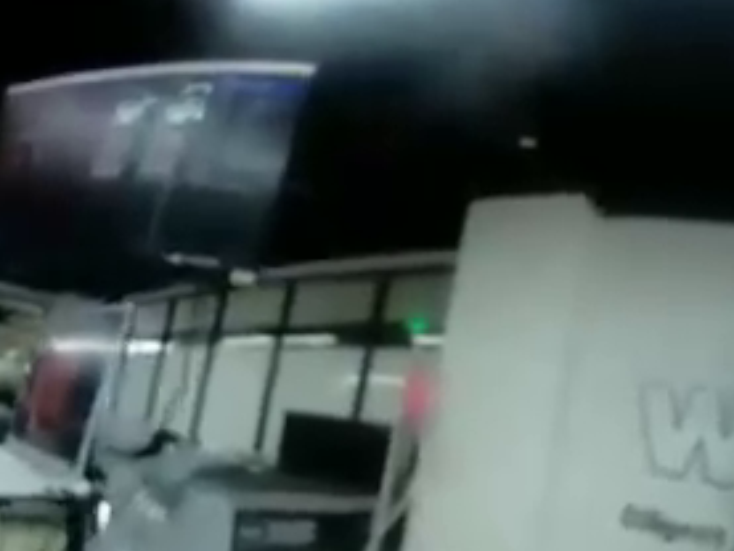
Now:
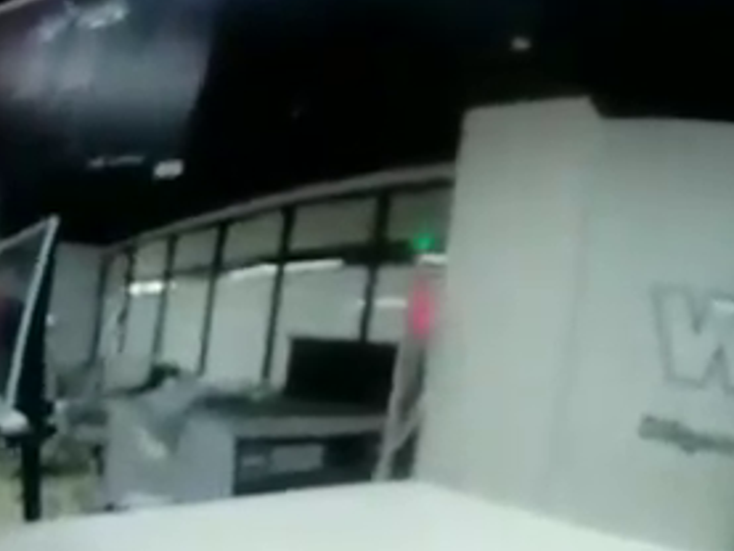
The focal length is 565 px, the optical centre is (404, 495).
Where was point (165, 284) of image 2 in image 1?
[162, 347]
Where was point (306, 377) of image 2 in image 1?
[299, 453]
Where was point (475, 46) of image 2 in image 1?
[485, 142]
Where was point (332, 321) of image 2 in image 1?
[326, 399]
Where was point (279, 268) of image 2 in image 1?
[277, 341]
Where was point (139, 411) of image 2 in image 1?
[140, 475]
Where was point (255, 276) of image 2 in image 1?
[252, 347]
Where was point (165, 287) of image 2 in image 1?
[162, 349]
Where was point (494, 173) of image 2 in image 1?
[494, 264]
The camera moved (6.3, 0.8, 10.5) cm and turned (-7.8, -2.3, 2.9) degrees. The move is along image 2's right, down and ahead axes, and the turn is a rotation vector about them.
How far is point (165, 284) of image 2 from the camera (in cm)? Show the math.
In image 1: (162, 347)
Lens distortion: too large to triangulate
Depth by eye: about 510.3 cm
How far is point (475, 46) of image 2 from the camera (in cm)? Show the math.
In image 1: (485, 142)
Lens distortion: too large to triangulate
Depth by eye: about 219.8 cm
